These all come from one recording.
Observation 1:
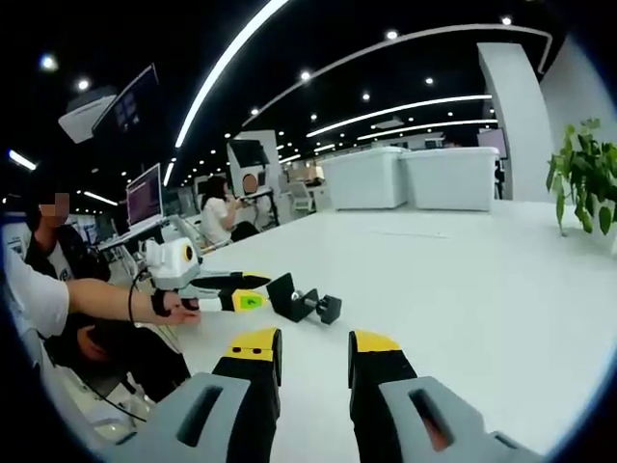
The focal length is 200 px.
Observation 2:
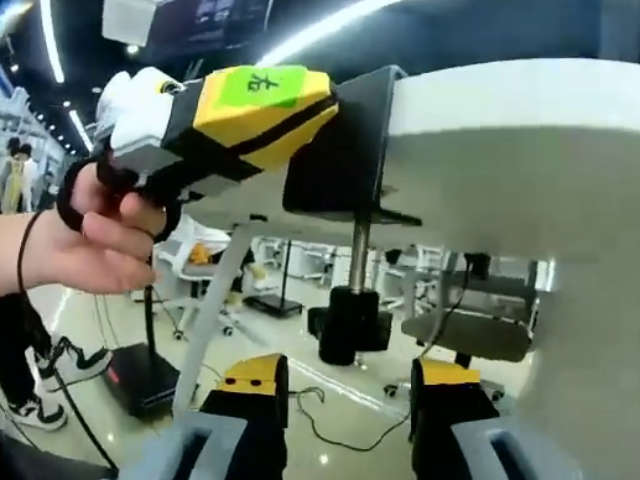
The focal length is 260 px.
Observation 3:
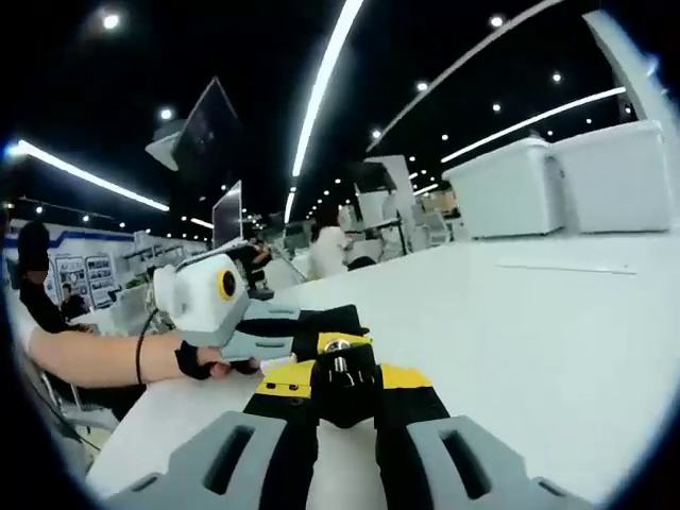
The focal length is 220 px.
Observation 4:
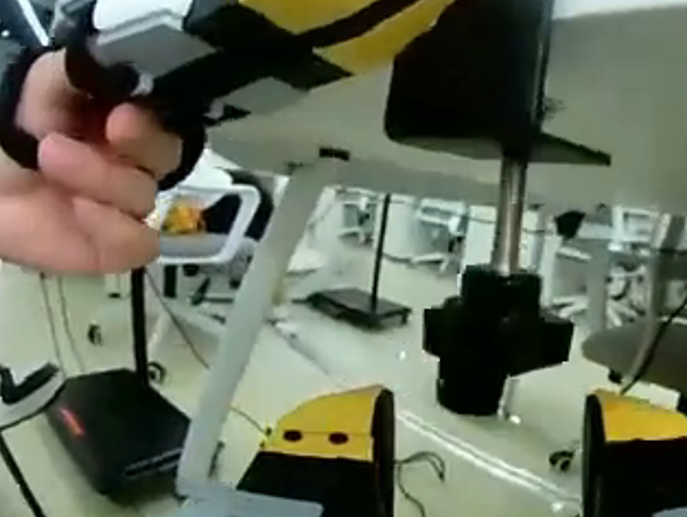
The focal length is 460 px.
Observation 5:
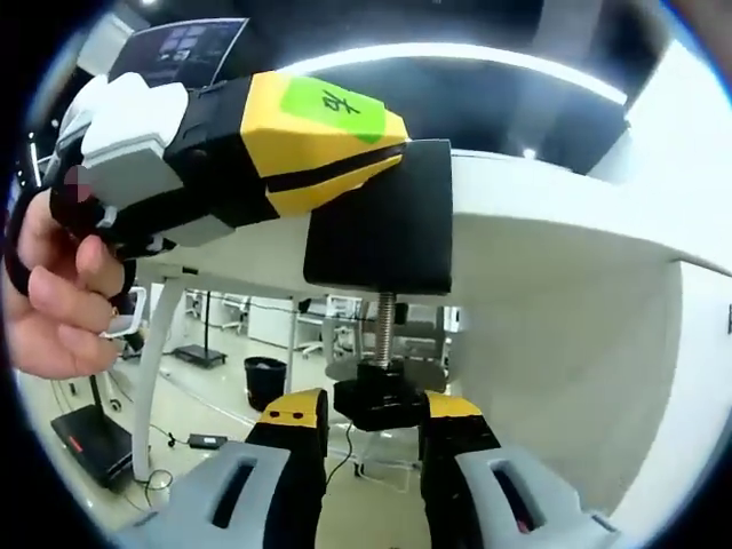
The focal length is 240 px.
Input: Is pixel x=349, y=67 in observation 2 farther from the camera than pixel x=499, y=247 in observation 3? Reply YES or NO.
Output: YES
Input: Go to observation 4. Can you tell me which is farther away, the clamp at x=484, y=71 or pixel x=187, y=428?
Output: pixel x=187, y=428
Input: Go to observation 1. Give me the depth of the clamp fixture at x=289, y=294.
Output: about 0.29 m
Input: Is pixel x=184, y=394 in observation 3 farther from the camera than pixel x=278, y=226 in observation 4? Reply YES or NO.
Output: NO
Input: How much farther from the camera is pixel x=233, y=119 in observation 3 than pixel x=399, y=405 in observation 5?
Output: 0.55 m
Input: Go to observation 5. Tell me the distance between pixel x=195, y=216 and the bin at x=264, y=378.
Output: about 1.33 m
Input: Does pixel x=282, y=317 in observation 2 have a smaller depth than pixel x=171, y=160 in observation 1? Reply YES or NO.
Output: YES
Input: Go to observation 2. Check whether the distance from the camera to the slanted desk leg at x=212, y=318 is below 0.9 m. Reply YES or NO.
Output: YES
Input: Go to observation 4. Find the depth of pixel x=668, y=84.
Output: about 0.08 m
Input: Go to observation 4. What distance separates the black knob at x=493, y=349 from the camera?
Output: about 0.11 m
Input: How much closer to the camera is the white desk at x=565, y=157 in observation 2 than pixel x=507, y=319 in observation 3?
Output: 0.14 m
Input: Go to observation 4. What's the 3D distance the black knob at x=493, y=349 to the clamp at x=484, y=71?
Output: about 0.06 m
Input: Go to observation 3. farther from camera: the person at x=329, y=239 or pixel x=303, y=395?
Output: the person at x=329, y=239
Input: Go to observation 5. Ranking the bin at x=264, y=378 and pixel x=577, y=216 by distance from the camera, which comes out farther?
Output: the bin at x=264, y=378
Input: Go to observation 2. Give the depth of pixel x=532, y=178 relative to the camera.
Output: about 0.07 m
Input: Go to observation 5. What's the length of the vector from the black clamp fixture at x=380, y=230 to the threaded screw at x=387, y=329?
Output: about 0.04 m
